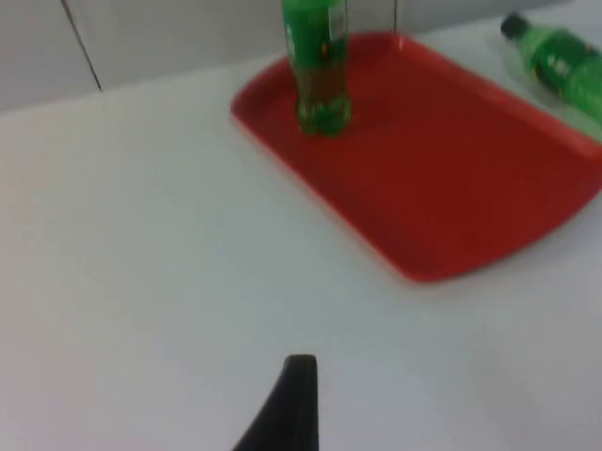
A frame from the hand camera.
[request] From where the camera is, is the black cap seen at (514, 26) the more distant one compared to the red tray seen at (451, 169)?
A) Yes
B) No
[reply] A) Yes
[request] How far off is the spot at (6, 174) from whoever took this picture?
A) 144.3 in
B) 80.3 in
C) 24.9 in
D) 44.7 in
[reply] C) 24.9 in
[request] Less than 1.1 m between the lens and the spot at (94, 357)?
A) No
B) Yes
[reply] B) Yes
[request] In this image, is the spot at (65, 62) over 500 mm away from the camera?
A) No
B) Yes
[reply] B) Yes
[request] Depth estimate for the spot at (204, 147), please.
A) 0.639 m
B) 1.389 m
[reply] A) 0.639 m
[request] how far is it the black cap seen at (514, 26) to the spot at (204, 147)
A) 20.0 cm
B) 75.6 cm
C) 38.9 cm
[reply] C) 38.9 cm
